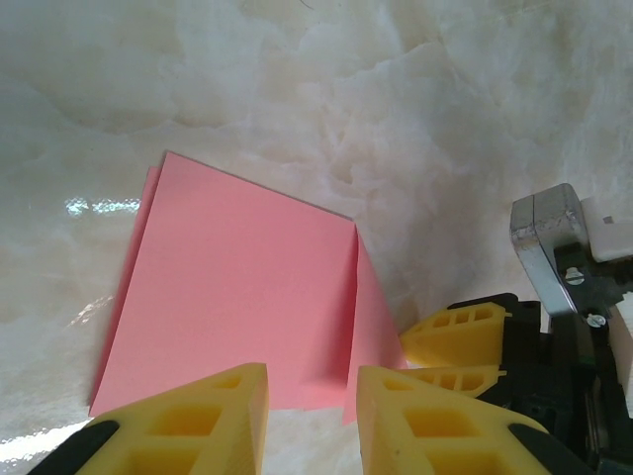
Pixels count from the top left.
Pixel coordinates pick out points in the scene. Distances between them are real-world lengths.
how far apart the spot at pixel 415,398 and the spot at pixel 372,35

Straight line: 17.0 centimeters.

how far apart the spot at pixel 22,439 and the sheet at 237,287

Straight line: 8.9 centimeters.

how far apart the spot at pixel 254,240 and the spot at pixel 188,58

Straight line: 7.4 centimeters.

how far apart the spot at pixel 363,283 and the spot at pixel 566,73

Straight line: 24.2 centimeters.

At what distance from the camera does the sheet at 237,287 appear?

16.6 centimeters.

